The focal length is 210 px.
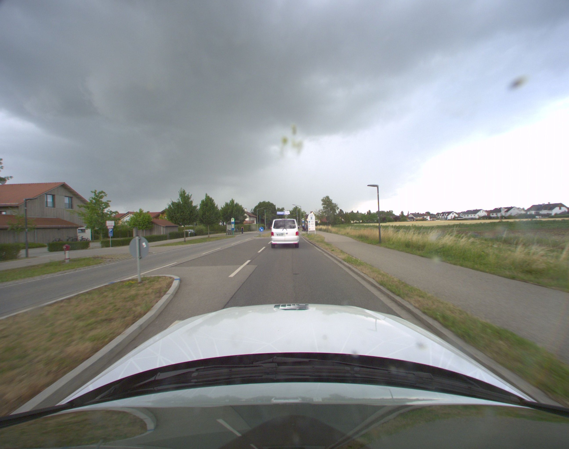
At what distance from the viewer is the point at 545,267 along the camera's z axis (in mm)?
5453

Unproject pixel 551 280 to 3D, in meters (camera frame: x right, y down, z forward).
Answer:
(6.19, 1.34, 5.01)

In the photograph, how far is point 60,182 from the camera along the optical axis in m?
35.4

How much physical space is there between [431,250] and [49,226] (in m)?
45.2

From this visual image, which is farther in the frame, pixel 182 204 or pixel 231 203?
pixel 231 203

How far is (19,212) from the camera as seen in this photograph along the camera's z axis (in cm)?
2596

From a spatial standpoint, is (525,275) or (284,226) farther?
(284,226)

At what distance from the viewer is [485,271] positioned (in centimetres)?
637

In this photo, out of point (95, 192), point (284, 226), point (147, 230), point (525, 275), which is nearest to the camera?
point (525, 275)

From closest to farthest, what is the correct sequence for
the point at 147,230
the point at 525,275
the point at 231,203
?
the point at 525,275 < the point at 147,230 < the point at 231,203

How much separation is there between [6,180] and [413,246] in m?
18.8

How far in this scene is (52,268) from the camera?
34.8 feet

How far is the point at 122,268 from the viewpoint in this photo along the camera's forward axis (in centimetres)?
840

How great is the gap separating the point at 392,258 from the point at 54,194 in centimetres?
5017

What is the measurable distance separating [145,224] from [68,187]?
17767 mm

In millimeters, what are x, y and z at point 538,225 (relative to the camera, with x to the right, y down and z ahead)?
(44756, 391, 38168)

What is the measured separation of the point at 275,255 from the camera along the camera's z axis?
10.7 metres

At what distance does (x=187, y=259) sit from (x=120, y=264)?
9.84 feet

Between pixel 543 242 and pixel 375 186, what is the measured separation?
10729 mm

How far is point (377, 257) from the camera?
9426 millimetres

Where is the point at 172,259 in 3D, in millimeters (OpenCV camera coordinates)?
(-5791, 1774, 10630)

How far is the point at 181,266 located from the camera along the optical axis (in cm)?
826
